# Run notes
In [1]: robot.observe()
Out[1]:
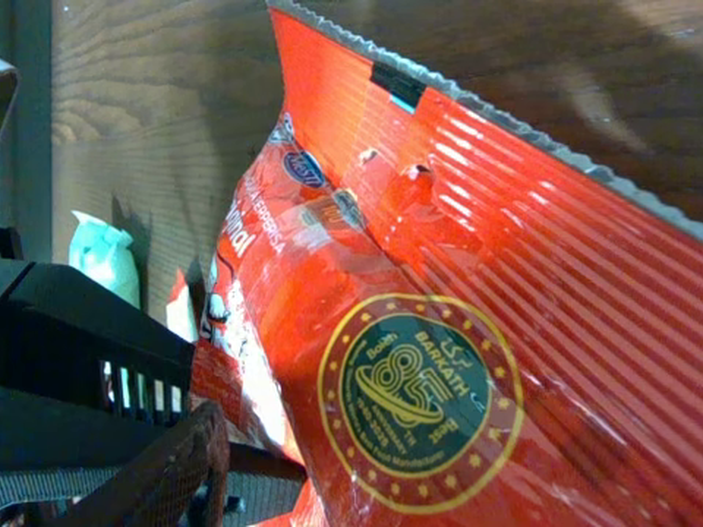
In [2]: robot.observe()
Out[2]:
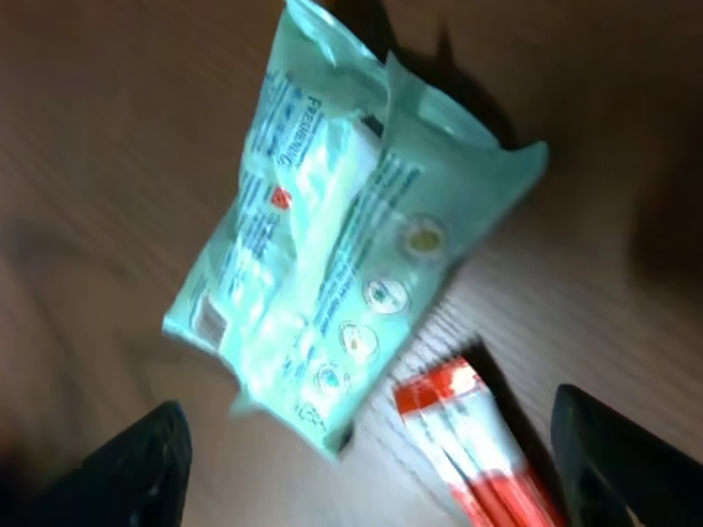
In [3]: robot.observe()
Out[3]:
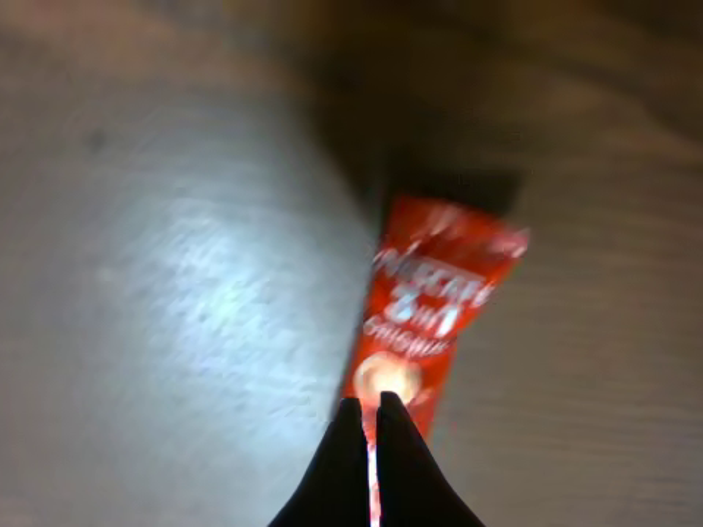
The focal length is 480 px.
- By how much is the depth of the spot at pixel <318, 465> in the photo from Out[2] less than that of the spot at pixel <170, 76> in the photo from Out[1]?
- 0.046 m
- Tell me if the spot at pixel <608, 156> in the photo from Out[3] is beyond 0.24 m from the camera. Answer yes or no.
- no
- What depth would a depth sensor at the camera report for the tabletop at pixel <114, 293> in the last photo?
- 0.130 m
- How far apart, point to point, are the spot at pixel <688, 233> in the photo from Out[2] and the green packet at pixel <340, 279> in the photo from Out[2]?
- 0.087 m
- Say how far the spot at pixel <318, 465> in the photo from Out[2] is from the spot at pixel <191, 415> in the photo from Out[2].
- 0.064 m
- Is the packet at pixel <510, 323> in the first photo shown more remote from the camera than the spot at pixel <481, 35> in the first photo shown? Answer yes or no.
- no
